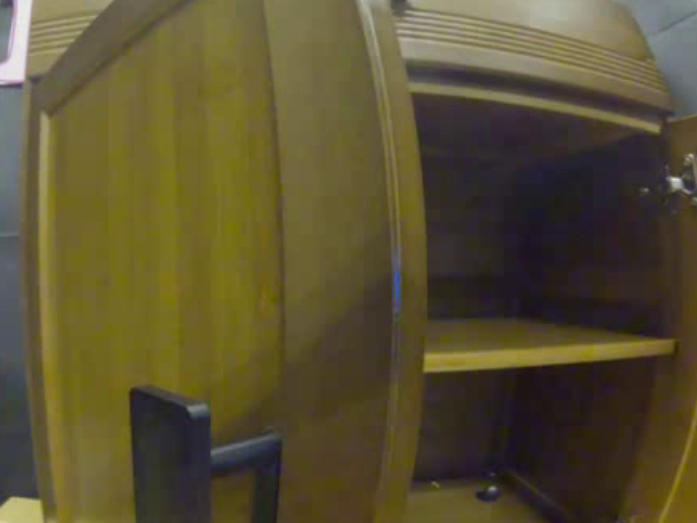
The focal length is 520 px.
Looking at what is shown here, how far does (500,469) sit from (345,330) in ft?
2.664

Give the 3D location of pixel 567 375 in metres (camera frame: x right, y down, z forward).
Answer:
(0.334, 0.168, 0.690)

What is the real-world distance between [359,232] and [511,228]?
736 mm

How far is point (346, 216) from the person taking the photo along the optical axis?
0.472 feet

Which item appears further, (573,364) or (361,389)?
(573,364)

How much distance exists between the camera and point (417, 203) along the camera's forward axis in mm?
142

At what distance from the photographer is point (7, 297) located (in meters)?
0.835

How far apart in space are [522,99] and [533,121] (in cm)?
6.7

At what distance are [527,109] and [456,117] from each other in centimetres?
7.6

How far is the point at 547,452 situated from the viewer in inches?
27.37

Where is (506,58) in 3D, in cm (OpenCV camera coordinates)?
(14.4, -18.5, 37.9)

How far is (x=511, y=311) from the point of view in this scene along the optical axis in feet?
2.702

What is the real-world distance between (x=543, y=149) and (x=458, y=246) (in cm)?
25.2

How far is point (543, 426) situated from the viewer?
724 millimetres

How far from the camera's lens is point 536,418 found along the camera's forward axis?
0.747 m

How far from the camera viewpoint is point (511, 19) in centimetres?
38.5

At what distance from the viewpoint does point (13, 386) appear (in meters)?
0.815

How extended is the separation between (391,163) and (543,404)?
0.725 meters

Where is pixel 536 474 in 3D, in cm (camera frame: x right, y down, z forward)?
(32.5, 34.8, 70.8)
